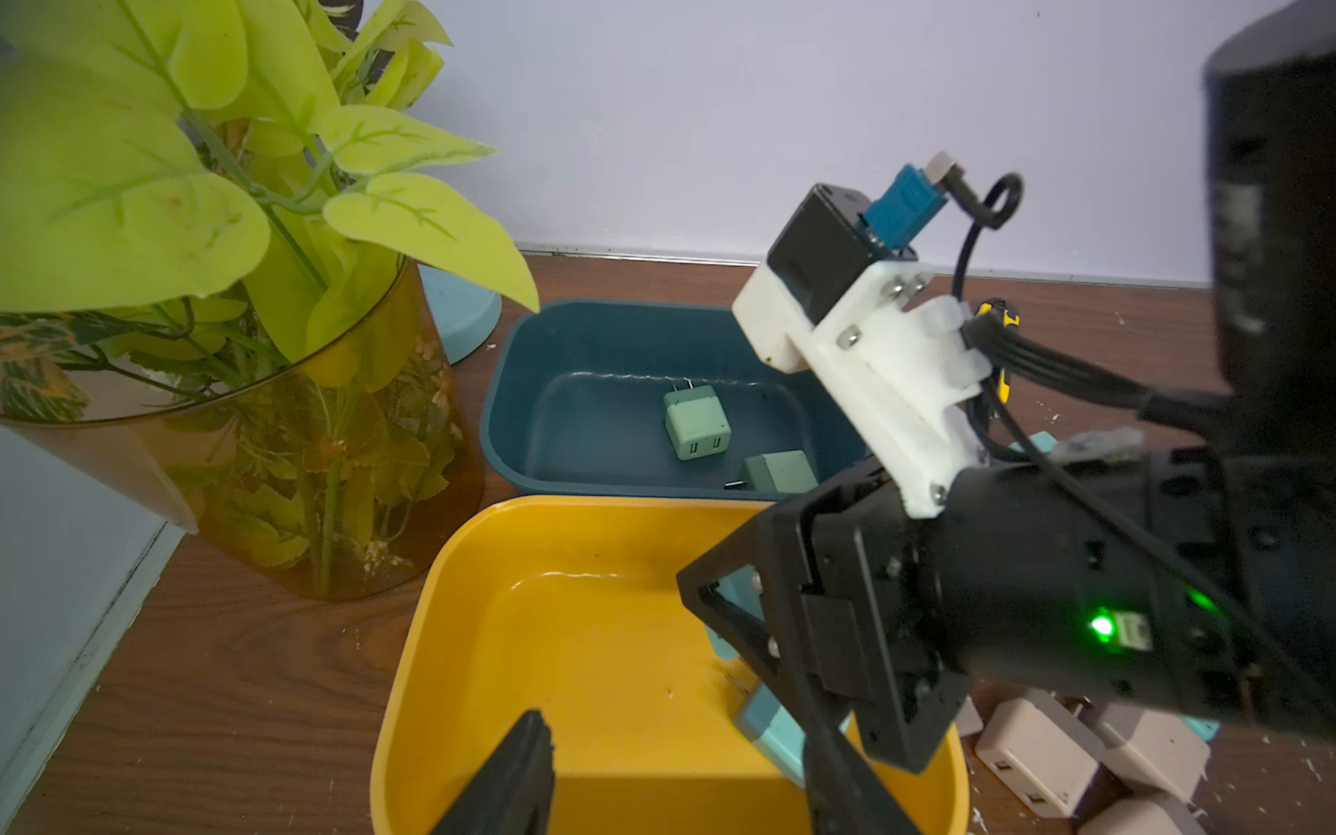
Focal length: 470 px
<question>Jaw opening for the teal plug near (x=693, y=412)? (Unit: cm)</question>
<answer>about 4.5 cm</answer>
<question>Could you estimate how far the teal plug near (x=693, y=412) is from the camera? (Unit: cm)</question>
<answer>about 35.1 cm</answer>
